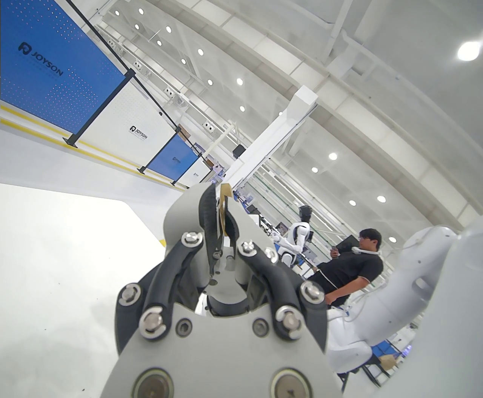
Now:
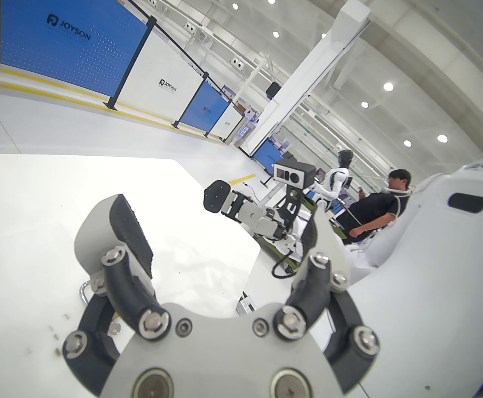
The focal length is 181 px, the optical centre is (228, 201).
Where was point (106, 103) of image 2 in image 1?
[66, 139]
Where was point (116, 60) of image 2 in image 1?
[87, 100]
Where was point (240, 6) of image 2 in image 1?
[214, 83]
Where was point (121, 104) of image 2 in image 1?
[83, 143]
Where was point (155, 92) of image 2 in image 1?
[124, 137]
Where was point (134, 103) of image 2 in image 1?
[98, 143]
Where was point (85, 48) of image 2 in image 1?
[55, 82]
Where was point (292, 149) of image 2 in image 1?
[256, 203]
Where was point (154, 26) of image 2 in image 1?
[132, 78]
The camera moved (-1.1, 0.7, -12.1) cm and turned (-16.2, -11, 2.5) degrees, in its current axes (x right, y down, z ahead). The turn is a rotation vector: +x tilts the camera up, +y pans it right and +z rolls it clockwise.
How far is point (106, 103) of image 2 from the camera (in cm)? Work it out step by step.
Same point in image 1: (66, 139)
Lens distortion: too large to triangulate
Estimated depth ≈ 214.5 cm
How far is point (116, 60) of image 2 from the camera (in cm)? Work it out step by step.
Same point in image 1: (87, 100)
Lens distortion: too large to triangulate
Estimated depth ≈ 186.5 cm
